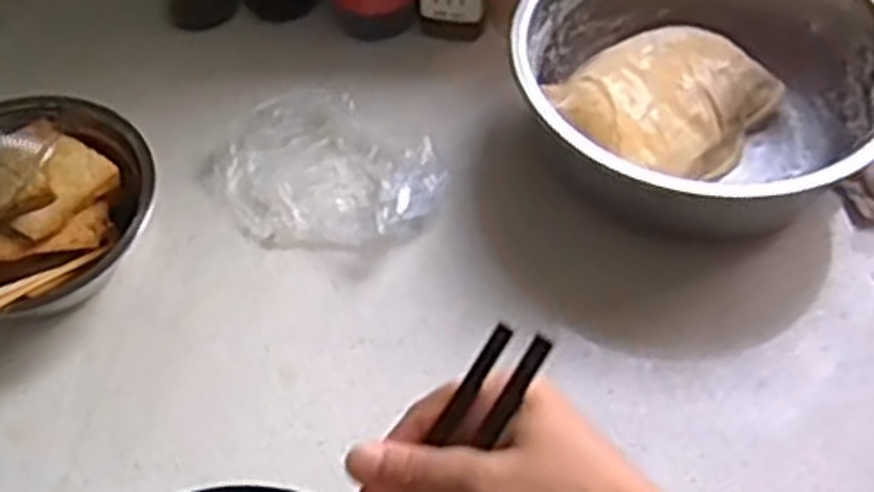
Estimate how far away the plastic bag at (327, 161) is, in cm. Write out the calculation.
Edge pixels: (208, 170), (445, 172)
Actual span ~ 19.9 cm
Span in the image = sqrt((445 - 208)**2 + (172 - 170)**2) = 237 px
Focal length ~ 1020 px
Depth = focal length * actual span / span in the image = 1020 * 19.9 / 237 = 85.6 cm
